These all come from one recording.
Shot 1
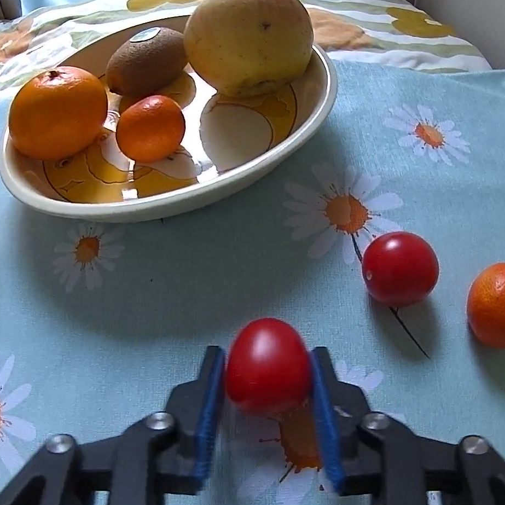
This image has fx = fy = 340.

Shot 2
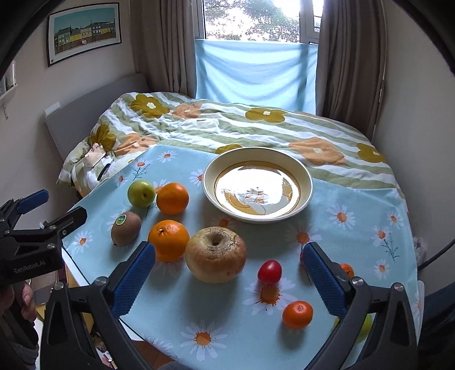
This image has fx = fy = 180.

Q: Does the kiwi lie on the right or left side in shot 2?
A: left
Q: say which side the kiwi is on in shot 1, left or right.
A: left
